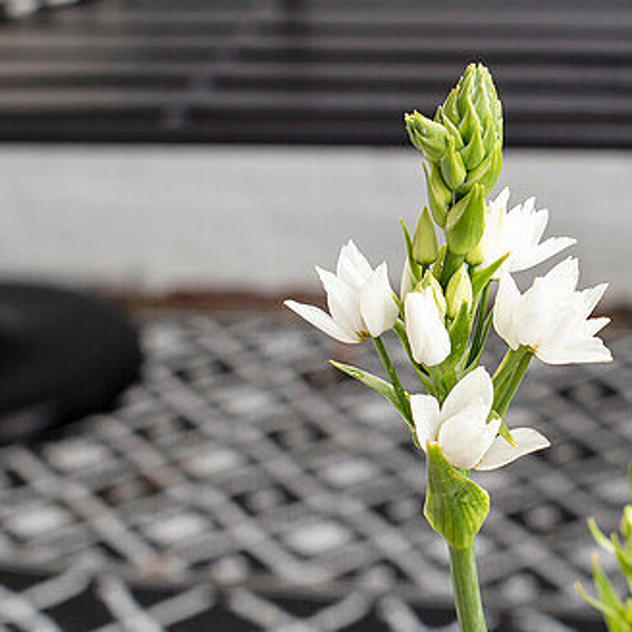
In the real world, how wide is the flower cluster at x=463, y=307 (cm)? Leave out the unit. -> 8.2
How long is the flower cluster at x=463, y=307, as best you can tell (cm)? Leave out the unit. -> 12.3
